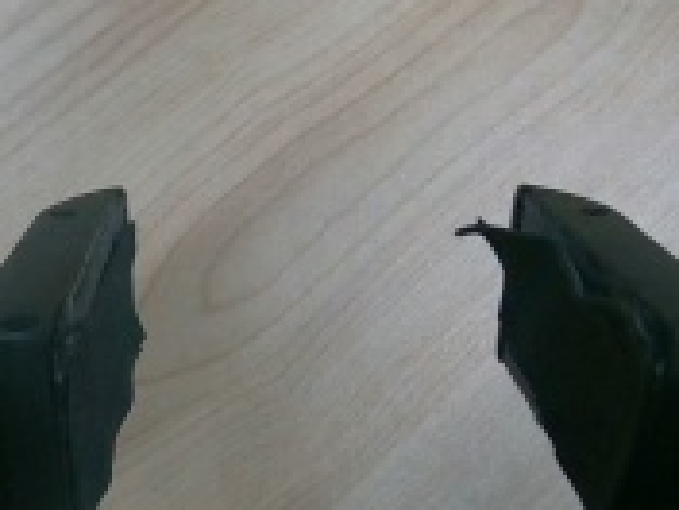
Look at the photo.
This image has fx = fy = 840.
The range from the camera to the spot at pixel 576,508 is 0.18m.
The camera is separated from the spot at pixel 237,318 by 0.17m.
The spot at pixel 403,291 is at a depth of 0.17m.
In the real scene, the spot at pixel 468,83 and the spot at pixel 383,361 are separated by 0.06m, point to point.
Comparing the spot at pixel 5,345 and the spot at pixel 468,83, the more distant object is the spot at pixel 468,83.
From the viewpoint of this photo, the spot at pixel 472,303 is 0.18m away.
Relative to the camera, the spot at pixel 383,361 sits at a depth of 0.17m.
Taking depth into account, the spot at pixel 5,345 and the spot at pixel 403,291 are 0.11m apart.
